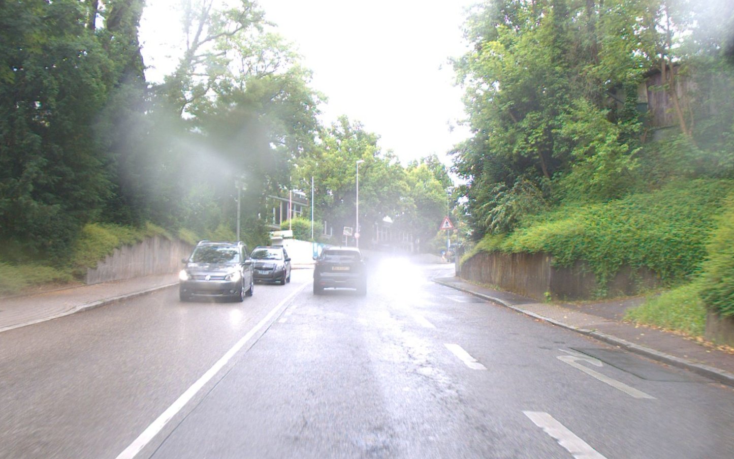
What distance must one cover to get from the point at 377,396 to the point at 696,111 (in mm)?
22278

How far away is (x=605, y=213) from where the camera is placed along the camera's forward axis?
25060 mm

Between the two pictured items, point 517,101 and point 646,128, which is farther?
point 517,101

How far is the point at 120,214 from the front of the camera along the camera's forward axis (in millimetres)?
32086

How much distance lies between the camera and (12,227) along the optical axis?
74.2 ft

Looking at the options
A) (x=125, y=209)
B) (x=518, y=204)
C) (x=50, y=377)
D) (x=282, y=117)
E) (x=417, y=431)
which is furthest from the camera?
(x=282, y=117)

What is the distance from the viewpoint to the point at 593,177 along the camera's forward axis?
1014 inches

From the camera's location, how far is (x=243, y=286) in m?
23.3

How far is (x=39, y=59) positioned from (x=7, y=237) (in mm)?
5102

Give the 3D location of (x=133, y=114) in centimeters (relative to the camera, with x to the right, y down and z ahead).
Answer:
(-858, -402, 3013)

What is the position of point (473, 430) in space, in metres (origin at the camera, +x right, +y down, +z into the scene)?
(0.89, 1.60, 6.85)

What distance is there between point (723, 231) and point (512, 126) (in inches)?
641

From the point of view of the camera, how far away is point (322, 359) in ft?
36.7

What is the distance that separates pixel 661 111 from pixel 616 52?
22.4ft

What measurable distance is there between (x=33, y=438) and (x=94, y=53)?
1906 centimetres

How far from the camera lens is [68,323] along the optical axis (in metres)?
15.7

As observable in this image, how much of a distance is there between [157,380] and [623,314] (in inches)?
488

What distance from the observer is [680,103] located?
30.6 m

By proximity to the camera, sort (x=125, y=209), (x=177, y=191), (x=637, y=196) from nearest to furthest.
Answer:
(x=637, y=196)
(x=125, y=209)
(x=177, y=191)

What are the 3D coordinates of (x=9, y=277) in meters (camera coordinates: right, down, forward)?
(-9.02, 1.16, 20.57)

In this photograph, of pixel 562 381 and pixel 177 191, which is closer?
pixel 562 381

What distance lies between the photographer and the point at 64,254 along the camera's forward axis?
25734mm
